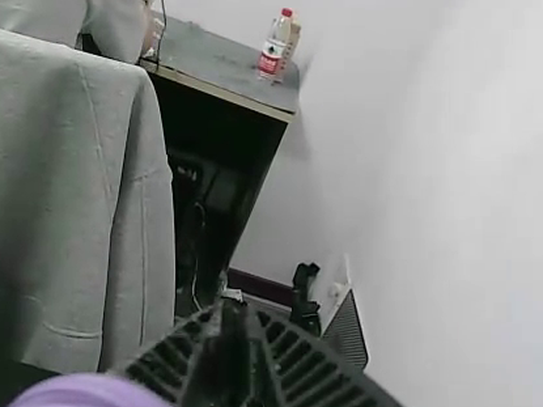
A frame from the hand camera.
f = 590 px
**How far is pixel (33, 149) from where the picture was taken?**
About 64.5 centimeters

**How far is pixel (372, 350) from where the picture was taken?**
About 129.9 centimeters

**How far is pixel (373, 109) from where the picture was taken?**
About 166.1 centimeters

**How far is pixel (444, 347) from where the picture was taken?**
About 101.0 centimeters

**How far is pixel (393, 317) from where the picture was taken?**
About 124.5 centimeters

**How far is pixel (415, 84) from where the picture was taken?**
About 153.6 centimeters

